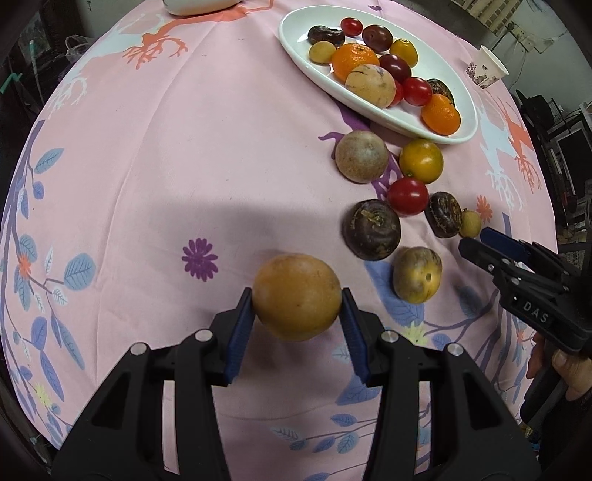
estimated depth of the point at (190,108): 155 mm.
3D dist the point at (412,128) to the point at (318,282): 141 mm.
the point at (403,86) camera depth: 165 mm.
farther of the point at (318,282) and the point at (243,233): The point at (243,233).
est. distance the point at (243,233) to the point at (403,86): 197 mm.
